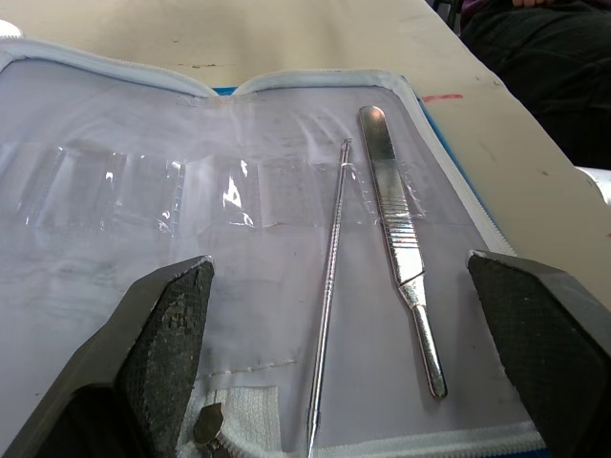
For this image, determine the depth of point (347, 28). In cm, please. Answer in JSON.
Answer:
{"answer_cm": 23.1}
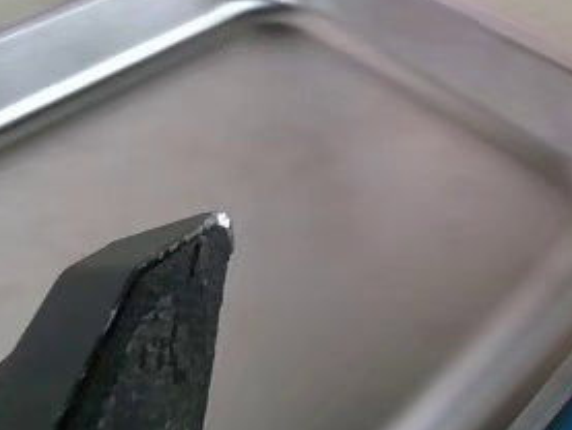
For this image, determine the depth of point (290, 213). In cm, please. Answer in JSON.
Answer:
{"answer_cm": 23.2}
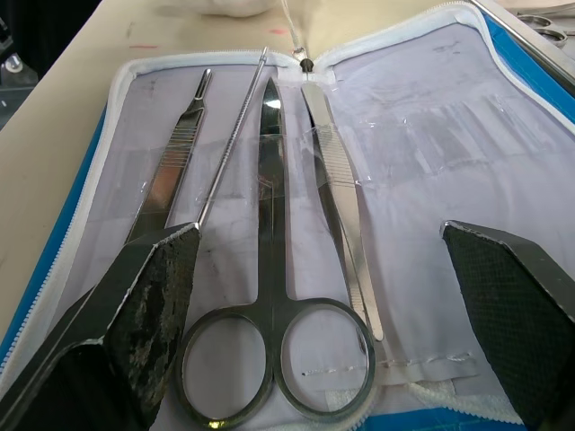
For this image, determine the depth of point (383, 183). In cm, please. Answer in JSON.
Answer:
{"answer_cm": 11.0}
